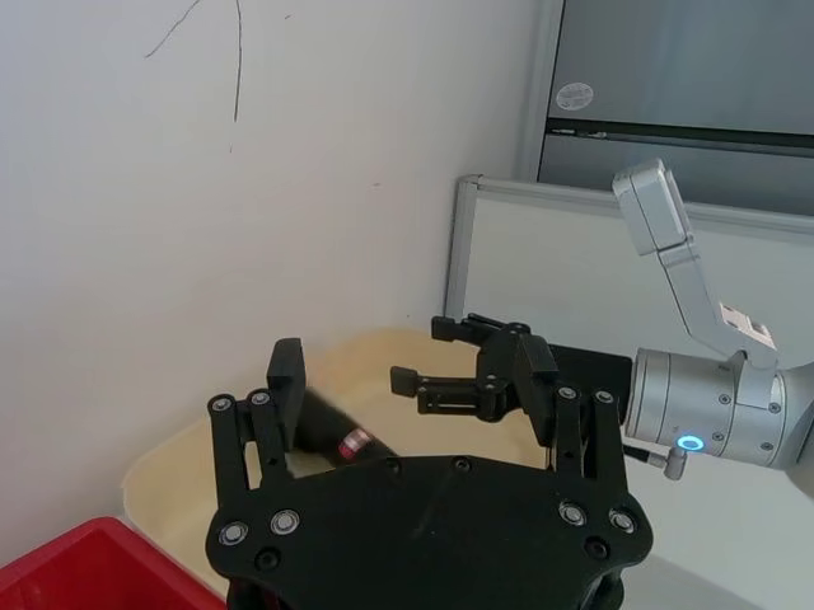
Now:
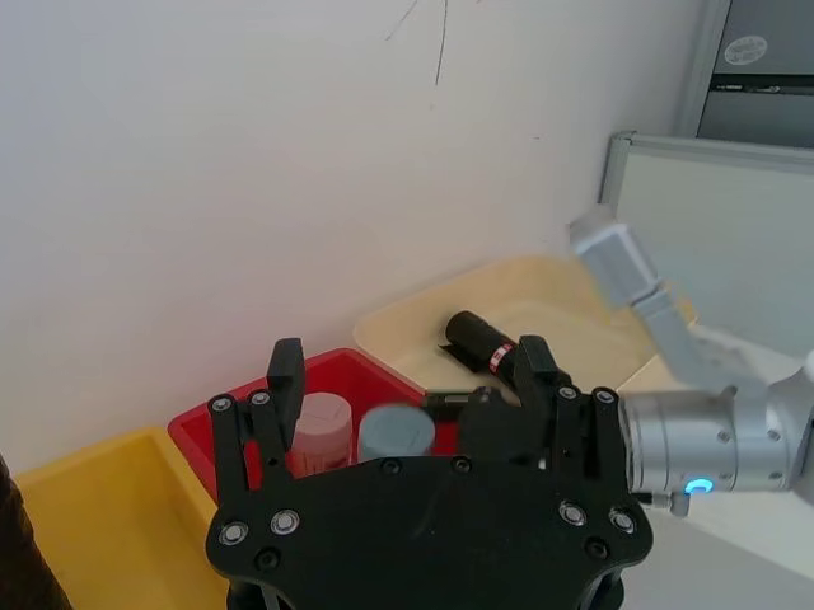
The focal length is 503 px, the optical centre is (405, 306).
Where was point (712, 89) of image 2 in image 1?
[548, 133]
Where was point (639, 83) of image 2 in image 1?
[480, 124]
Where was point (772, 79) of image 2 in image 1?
[599, 125]
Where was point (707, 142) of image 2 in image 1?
[552, 188]
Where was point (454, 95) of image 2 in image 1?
[265, 133]
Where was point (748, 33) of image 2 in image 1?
[575, 80]
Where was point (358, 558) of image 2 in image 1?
on the gripper
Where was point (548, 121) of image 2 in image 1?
[388, 165]
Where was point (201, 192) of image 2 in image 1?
out of view
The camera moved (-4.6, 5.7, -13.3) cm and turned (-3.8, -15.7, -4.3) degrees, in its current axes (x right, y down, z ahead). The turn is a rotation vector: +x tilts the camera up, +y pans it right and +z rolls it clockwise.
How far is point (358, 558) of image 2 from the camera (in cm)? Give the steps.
Match in image 1: it moves with the camera, so can't triangulate
Depth ~ 10.6 cm
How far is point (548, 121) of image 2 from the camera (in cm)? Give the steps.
Match in image 1: (388, 165)
Lens distortion: small
With the camera's turn undone = (388, 165) rotated by (3.8, 15.7, 4.3) degrees = (542, 127)
Shift in x = 542 - 548 = -6 px, too small to triangulate
Depth ~ 72.4 cm
